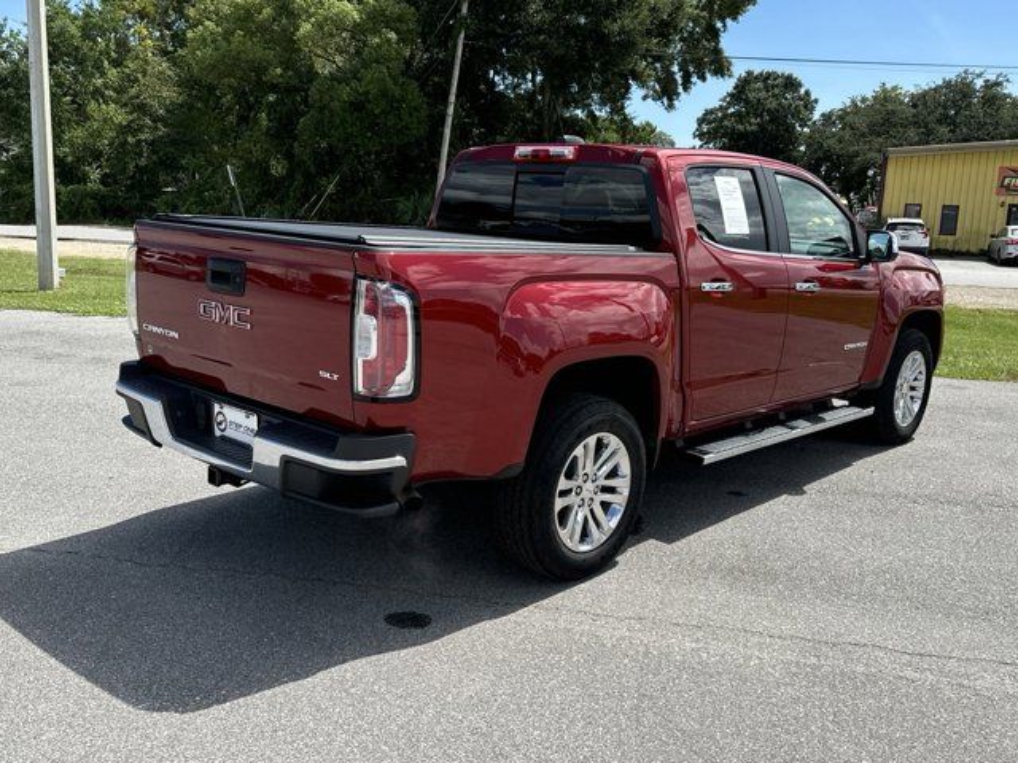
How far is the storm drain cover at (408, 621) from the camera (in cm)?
380.5
